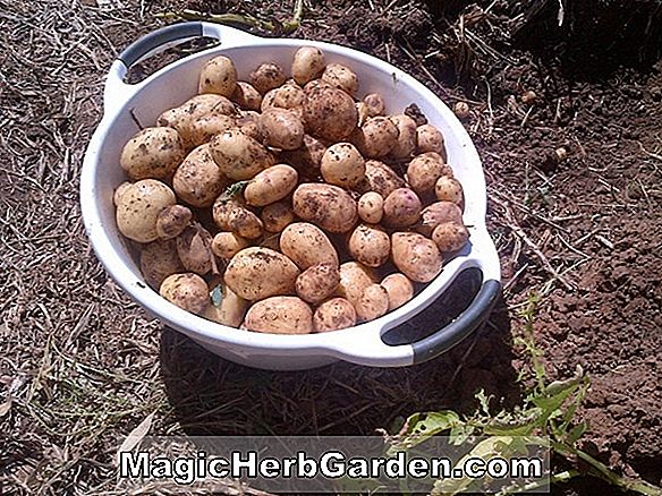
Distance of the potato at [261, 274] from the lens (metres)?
1.20 meters.

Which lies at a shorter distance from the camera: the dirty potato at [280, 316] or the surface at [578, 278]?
The dirty potato at [280, 316].

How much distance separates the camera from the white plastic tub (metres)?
1.14 meters.

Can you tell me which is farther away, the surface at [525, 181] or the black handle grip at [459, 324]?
The surface at [525, 181].

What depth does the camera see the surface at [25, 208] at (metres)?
1.46 meters.

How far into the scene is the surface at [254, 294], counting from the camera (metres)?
1.20 meters.

